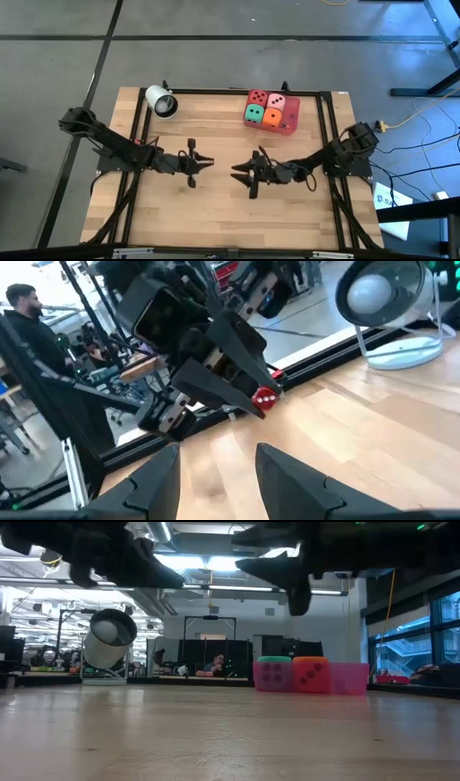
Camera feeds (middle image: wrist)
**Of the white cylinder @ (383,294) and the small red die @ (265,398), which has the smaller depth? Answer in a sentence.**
Comparing the white cylinder @ (383,294) and the small red die @ (265,398), the smaller distance from the camera belongs to the small red die.

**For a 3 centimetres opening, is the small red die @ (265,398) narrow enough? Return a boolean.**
True

